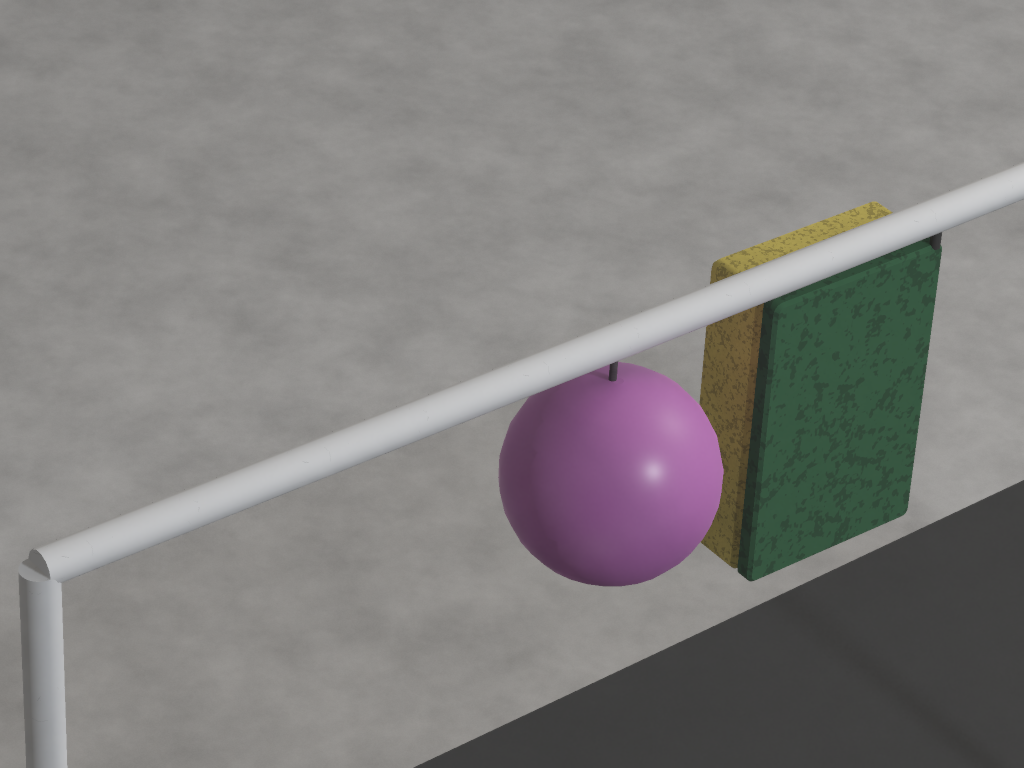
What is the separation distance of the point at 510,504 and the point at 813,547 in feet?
0.388

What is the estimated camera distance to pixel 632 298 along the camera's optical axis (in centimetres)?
265.7

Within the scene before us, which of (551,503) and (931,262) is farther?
(931,262)

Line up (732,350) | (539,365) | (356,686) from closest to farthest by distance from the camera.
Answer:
(539,365) < (732,350) < (356,686)

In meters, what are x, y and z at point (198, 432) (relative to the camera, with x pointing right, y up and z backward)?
(-0.226, -0.035, -2.480)

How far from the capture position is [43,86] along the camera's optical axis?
2.886 meters

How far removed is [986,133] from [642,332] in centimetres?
209.0

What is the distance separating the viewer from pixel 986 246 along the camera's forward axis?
9.007ft

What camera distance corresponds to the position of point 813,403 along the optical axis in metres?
0.912

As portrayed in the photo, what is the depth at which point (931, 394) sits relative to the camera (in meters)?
2.566

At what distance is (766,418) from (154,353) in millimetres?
1692

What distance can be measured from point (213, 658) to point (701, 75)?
0.895 meters

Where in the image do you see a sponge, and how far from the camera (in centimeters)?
(817, 400), 91.3 centimeters

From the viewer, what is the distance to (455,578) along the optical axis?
235.2cm

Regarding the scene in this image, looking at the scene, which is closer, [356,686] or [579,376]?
[579,376]

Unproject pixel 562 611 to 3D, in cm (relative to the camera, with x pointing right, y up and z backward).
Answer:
(3.4, -15.4, -232.7)

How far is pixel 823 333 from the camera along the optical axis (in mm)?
900

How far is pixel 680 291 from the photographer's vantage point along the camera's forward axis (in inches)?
105.05
